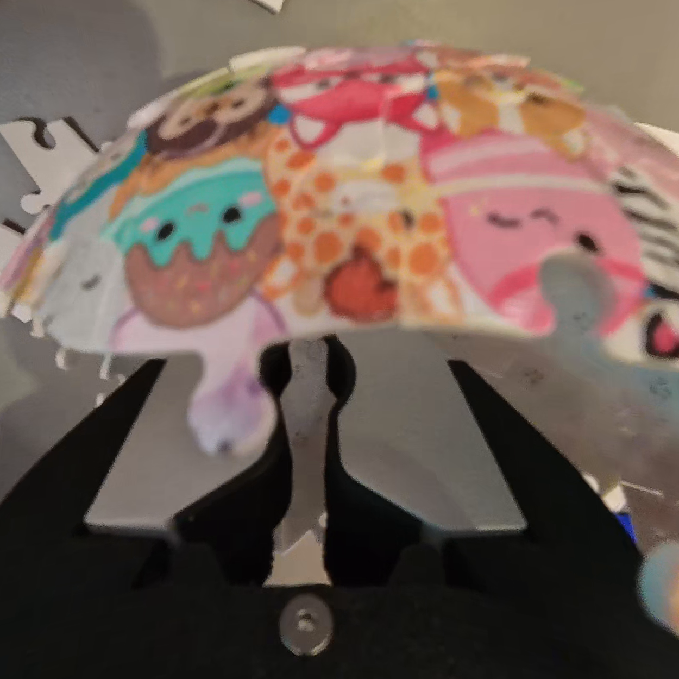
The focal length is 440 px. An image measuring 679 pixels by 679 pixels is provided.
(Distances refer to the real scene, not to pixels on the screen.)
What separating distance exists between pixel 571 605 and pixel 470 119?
59 millimetres

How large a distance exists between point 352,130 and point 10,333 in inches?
6.15

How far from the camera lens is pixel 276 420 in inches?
3.12

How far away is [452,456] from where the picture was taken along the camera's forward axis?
0.249 feet

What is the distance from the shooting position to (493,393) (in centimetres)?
9.0

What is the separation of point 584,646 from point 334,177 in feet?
0.20

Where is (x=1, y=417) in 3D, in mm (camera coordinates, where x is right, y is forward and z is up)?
(-129, 159, -30)

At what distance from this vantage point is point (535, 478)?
7.4 cm

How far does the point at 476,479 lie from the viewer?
0.07 metres

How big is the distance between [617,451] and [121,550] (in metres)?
0.07

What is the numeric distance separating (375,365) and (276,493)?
3.4 cm

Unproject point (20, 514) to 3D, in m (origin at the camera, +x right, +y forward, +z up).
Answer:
(-0.047, 0.062, -0.026)

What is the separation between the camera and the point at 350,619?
5.1 cm

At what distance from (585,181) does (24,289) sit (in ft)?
0.18

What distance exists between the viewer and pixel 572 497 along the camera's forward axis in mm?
71

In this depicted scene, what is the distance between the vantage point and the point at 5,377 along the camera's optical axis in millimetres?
151

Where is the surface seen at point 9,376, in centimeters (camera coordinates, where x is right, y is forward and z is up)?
(-12.0, 15.1, -1.3)

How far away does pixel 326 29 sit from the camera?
113 mm
